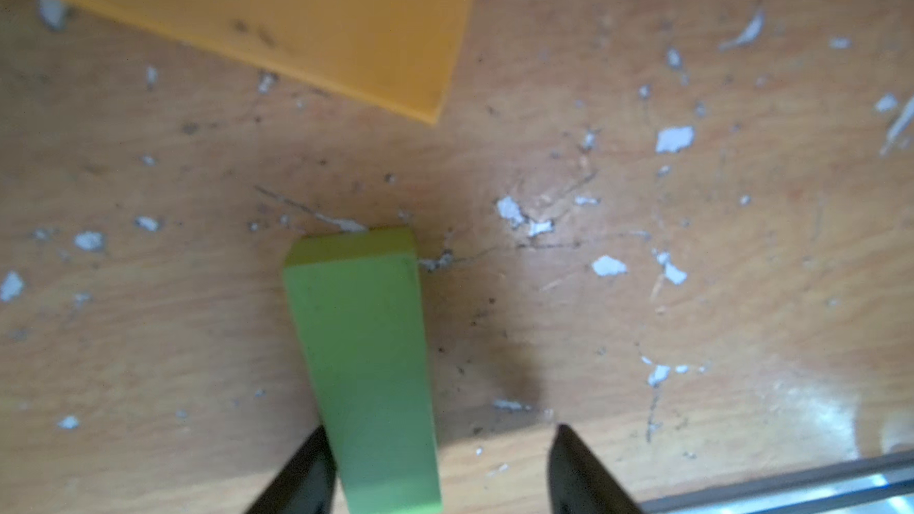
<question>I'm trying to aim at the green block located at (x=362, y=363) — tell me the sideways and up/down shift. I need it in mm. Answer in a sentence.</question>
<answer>To aim the arm at the green block located at (x=362, y=363), jog it 15 millimeters left and 36 millimeters up.</answer>
